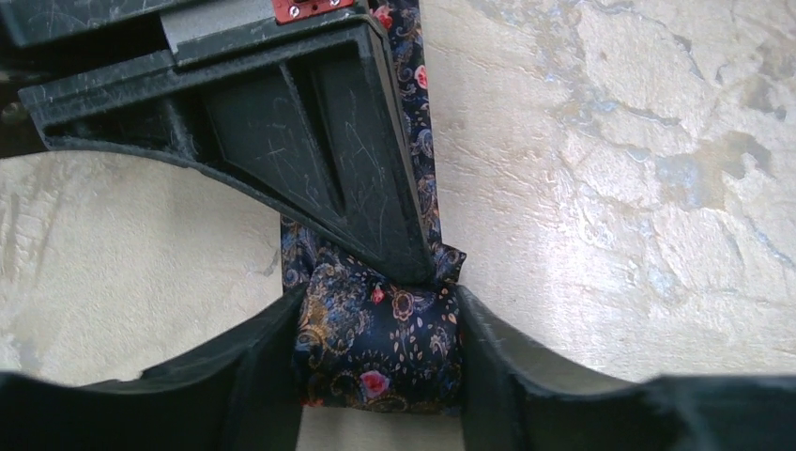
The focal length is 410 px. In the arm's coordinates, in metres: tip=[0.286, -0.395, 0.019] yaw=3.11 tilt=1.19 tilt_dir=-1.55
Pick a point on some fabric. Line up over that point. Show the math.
Fabric: pixel (376, 354)
Where the gripper would land: (387, 299)
Offset right in the picture ≈ 0.003 m
Offset up in the picture ≈ -0.022 m
Picture right, in the arm's axes = (cos(yaw), sin(yaw)) = (cos(3.11), sin(3.11)) = (-1.000, 0.032)
Picture up, in the arm's axes = (-sin(yaw), cos(yaw)) = (-0.032, -1.000)
Move = offset right × picture right + offset up × picture up = 0.003 × (-1.000, 0.032) + (-0.022) × (-0.032, -1.000) = (-0.002, 0.022) m
Target = tip + move = (0.286, -0.395) + (-0.002, 0.022) = (0.284, -0.373) m
Length of the move = √((-0.002)² + 0.022²) = 0.022 m
Lined up before the move (within 0.02 m)? 0.022 ≥ 0.02, so no
